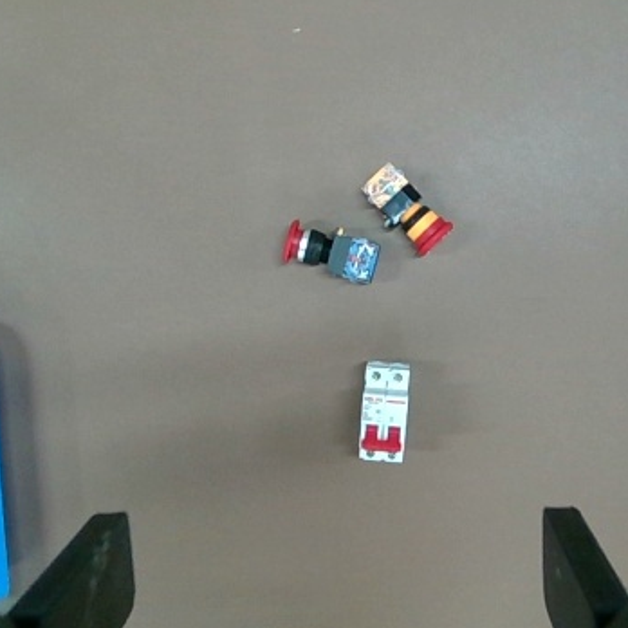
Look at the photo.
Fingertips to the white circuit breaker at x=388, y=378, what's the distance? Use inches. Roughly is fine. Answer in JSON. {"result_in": 16}
